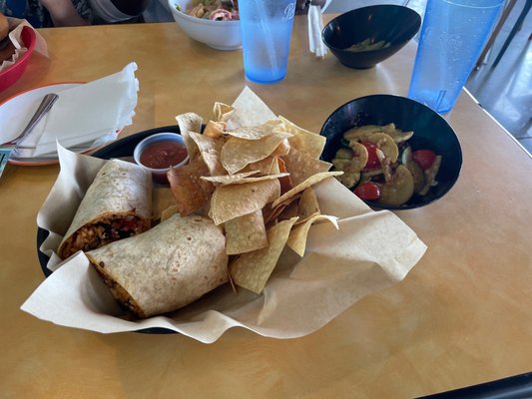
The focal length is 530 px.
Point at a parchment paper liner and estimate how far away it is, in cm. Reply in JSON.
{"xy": [225, 309], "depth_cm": 44.9}
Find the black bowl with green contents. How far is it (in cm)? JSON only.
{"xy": [392, 156], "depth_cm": 53.9}
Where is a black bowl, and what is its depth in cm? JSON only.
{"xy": [403, 121], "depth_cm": 57.6}
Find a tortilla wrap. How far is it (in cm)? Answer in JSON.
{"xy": [164, 264], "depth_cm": 43.3}
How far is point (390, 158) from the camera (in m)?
0.538
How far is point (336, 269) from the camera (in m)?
0.433
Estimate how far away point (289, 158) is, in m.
0.512
